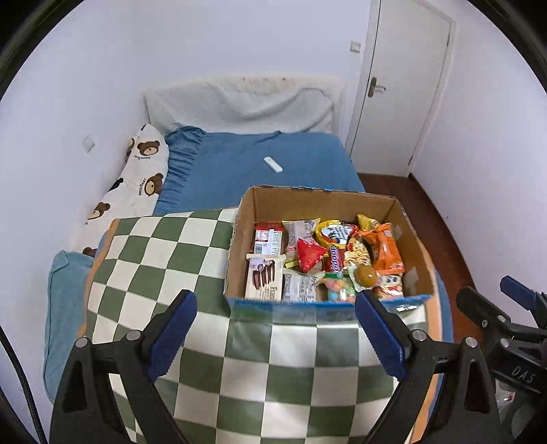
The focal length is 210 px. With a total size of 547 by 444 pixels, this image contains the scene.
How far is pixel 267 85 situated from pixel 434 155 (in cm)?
164.2

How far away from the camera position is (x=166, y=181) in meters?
1.072

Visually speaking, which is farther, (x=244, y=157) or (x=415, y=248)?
(x=244, y=157)

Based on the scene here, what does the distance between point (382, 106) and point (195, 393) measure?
2.012 m

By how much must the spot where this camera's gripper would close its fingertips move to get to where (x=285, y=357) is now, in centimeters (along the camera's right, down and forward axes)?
(1.9, 17.6, 17.3)

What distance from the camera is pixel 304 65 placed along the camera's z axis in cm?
112.5

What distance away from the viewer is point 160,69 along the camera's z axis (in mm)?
1002

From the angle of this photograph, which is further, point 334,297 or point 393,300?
point 334,297

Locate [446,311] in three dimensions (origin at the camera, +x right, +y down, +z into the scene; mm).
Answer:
(375, 175, 316)

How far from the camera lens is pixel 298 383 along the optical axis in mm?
277

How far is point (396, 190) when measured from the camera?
1.807m

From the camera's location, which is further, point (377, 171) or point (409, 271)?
point (377, 171)

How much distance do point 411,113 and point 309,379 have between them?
2.079 m

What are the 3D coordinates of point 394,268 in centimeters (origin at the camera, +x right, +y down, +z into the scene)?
(23.0, 7.1, 35.2)

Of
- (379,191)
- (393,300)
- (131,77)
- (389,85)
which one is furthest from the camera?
(379,191)

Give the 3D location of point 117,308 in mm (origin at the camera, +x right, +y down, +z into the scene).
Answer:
(-322, 161, 324)

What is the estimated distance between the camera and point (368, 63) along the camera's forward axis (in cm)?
107.2

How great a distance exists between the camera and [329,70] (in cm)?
115.4

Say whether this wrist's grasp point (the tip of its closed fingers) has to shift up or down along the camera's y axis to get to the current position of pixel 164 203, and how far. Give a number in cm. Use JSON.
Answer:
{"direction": "up", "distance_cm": 18.0}

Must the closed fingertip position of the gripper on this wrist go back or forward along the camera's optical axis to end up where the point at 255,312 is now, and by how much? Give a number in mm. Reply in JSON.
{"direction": "forward", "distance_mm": 164}

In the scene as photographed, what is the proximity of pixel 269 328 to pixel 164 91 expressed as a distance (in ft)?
5.348

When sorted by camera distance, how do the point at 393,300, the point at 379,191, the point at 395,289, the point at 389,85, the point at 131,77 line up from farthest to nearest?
the point at 379,191
the point at 389,85
the point at 131,77
the point at 395,289
the point at 393,300

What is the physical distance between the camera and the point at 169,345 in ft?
0.239

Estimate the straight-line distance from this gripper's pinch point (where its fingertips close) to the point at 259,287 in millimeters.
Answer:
222

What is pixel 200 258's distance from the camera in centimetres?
41.3

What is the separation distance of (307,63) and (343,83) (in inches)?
12.30

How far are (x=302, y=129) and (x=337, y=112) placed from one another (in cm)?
31.2
